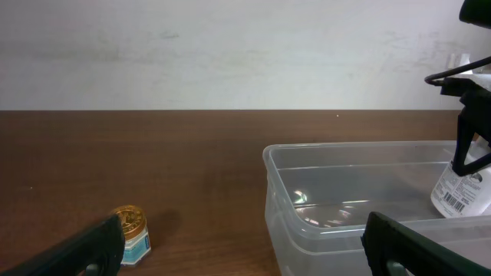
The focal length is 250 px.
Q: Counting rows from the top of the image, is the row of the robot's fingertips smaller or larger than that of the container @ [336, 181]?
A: larger
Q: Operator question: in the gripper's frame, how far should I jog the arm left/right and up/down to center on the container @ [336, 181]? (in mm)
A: right by 121mm, down by 126mm
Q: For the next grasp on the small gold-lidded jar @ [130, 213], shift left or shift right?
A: left
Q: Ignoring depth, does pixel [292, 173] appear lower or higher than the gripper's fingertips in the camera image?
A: higher
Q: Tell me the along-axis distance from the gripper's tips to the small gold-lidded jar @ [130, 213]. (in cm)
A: ~11.9cm
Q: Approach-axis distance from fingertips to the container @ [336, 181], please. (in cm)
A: ~20.3cm
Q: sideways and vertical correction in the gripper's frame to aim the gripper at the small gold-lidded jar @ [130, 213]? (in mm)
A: left by 116mm, down by 105mm
